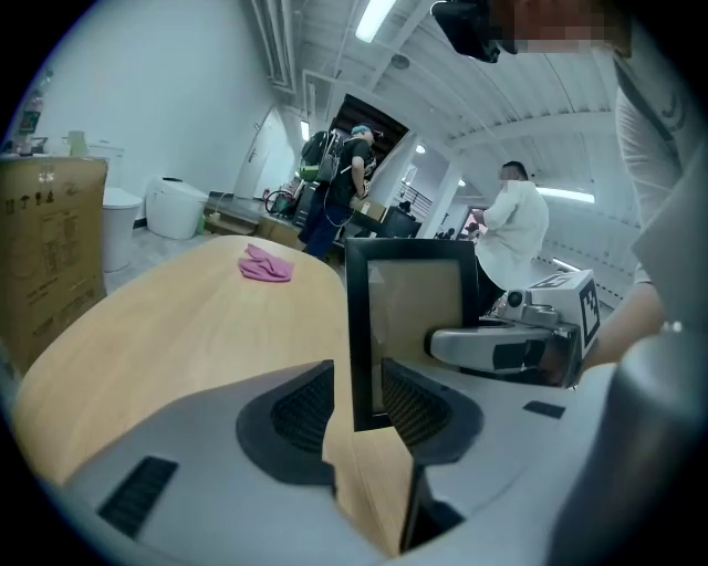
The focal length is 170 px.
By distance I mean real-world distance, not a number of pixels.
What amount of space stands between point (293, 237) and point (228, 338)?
91.15 inches

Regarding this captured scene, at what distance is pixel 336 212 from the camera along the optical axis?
1.37 m

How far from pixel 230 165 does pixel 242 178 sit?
0.67 metres

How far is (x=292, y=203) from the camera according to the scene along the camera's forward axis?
8.997 ft

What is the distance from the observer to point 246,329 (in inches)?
9.52

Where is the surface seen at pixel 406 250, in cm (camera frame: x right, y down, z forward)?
(3.7, -2.2, 12.3)

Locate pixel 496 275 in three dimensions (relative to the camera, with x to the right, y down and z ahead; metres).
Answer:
(0.811, -0.020, 0.813)

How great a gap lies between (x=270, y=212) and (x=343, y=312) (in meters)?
3.00

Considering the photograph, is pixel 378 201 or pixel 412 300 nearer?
pixel 412 300

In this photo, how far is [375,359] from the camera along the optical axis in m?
0.12

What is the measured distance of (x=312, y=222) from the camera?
4.732ft

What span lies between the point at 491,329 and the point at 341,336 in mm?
291

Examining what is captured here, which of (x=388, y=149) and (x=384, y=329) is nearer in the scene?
(x=384, y=329)

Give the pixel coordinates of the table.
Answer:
[189,322]

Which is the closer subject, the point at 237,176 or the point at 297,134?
the point at 237,176

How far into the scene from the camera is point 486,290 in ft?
2.94

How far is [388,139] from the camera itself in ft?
8.66

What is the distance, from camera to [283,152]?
409.2 cm
